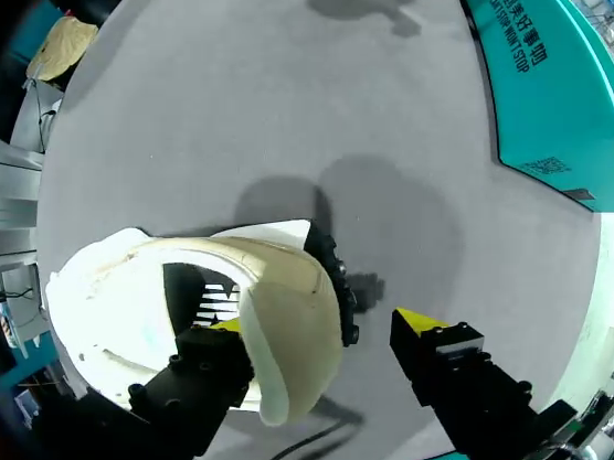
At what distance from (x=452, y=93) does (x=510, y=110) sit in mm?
62

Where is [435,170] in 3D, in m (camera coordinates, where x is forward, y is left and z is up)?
(0.164, -0.103, 0.048)

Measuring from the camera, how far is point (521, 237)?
16.2 cm

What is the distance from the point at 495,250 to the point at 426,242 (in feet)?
0.261

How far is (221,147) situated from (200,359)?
15.1cm

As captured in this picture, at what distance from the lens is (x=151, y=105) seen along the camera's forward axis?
0.167 m

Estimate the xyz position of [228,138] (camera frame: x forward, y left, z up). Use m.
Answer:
(0.167, 0.063, 0.071)

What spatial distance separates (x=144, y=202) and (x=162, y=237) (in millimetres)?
38

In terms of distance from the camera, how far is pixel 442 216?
16.5 centimetres

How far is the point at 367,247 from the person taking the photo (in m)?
0.167

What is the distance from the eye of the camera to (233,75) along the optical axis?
0.165 m

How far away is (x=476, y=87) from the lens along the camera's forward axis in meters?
0.159

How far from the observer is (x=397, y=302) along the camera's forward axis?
168 mm

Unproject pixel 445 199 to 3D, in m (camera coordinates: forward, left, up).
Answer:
(0.164, -0.111, 0.025)

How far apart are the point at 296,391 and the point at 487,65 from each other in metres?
0.328

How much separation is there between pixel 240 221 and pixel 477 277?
20.6cm

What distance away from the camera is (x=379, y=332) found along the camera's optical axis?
0.169m

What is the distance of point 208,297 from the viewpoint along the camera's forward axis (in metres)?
0.132
